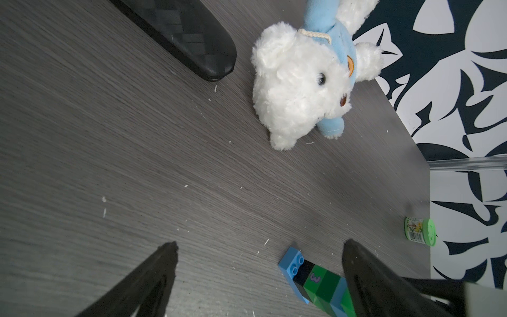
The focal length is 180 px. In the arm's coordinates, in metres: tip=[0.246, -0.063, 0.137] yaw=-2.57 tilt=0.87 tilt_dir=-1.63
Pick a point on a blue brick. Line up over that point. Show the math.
Blue brick: pixel (289, 264)
Spot straight below the gripper: (193, 221)
Gap right in the picture ≈ 0.127 m
Gap up in the picture ≈ -0.061 m
Picture right, in the arm's axes = (cos(yaw), sin(yaw)) = (cos(-2.57), sin(-2.57)) = (-0.841, -0.541)
Picture up, in the arm's axes = (-sin(yaw), cos(yaw)) = (0.541, -0.841)
Move = gap right × picture right + gap up × picture up = 0.127 × (-0.841, -0.541) + (-0.061) × (0.541, -0.841) = (-0.140, -0.017) m
New position = tip + move = (0.246, -0.063) + (-0.140, -0.017) = (0.106, -0.080) m
Length of the move = √((-0.140)² + (-0.017)²) = 0.141 m
Lined up already (within 0.02 m)? 0.141 ≥ 0.02, so no
